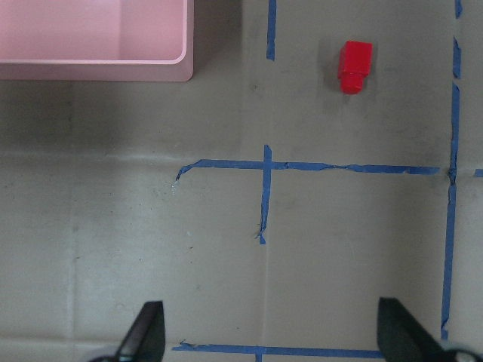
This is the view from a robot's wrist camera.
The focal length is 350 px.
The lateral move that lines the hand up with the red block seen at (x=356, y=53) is 0.122 meters right.
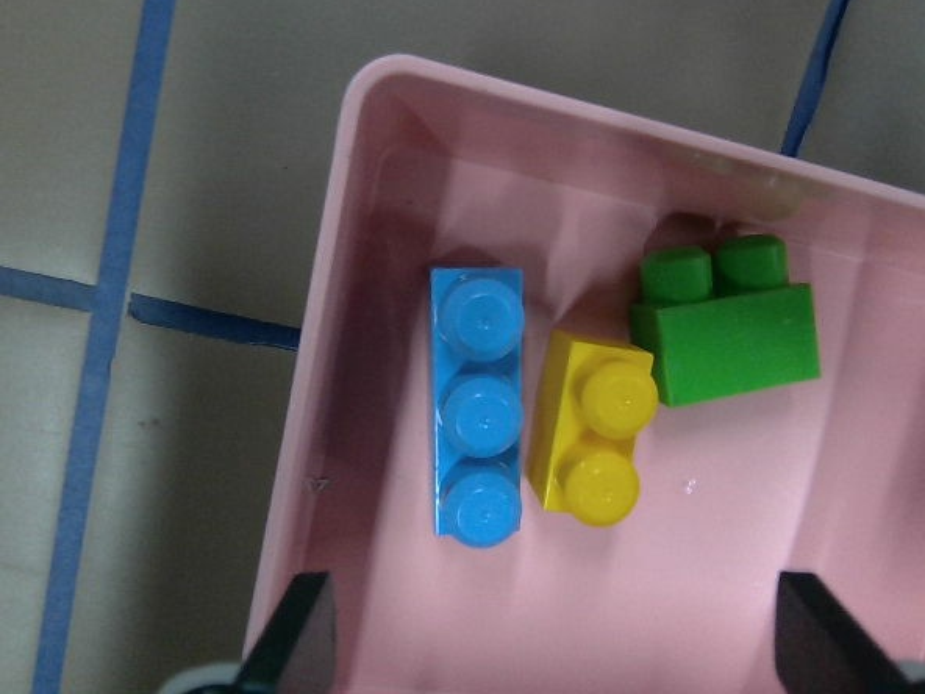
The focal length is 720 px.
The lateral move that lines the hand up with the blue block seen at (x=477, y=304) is 0.022 meters left.
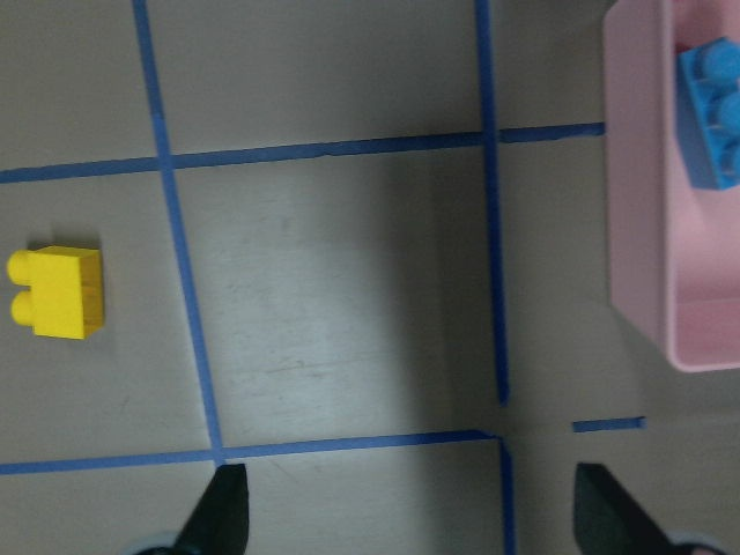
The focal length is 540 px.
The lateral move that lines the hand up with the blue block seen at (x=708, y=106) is 0.201 meters right.
